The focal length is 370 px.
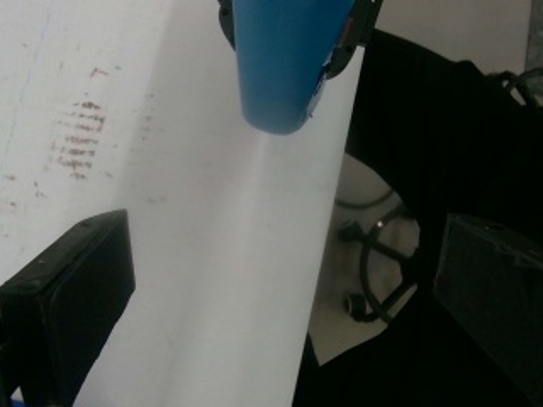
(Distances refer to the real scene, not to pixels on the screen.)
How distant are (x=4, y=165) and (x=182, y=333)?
0.716 ft

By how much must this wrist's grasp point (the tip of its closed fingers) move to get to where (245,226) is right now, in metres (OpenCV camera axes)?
(-0.027, 0.014, 0.221)

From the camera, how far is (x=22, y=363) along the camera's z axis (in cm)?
5.9

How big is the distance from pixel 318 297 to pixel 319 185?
0.73m

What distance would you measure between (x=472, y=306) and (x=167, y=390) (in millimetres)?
295

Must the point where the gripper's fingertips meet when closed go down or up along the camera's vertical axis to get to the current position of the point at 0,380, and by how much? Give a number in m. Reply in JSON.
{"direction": "down", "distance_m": 0.018}

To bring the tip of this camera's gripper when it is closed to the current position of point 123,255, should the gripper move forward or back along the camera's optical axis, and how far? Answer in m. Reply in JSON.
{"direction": "back", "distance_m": 0.021}

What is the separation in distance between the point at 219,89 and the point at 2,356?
316 millimetres

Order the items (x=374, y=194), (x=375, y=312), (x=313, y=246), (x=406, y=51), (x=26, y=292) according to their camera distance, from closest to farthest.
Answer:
1. (x=26, y=292)
2. (x=313, y=246)
3. (x=406, y=51)
4. (x=375, y=312)
5. (x=374, y=194)

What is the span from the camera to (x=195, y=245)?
32.6 centimetres

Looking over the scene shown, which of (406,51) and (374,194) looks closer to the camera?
(406,51)

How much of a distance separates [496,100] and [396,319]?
300 mm

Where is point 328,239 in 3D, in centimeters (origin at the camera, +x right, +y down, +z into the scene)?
(15.5, 10.0, 102.7)

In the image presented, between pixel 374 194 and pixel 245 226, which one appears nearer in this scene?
pixel 245 226

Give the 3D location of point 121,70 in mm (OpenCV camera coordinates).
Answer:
(-141, -125, 334)

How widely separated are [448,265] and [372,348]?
0.42 metres

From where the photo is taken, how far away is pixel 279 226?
0.34 metres

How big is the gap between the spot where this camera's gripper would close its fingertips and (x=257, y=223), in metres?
0.22

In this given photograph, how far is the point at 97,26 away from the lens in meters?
0.34

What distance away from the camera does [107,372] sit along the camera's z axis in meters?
0.30

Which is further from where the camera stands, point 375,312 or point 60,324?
point 375,312

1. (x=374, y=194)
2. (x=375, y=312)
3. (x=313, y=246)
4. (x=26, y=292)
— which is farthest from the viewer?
(x=374, y=194)

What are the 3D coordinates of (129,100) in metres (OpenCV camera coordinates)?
(-0.132, -0.096, 0.332)

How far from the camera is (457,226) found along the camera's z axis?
3.54 inches

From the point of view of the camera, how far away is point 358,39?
0.17m

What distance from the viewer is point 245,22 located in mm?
163

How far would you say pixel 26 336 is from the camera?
0.06 meters
